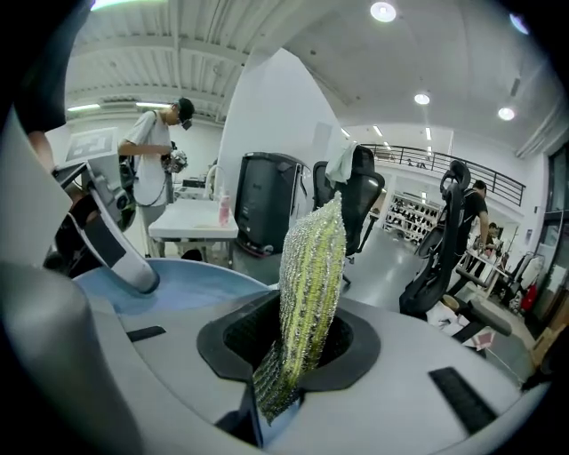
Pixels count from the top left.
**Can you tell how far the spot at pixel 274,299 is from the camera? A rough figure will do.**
0.1 meters

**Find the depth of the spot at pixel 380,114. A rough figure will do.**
3.7 meters

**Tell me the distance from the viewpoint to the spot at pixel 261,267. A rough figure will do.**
1.2 meters

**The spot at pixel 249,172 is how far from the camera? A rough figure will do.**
1.3 meters

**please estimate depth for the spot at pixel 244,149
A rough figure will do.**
1.4 meters

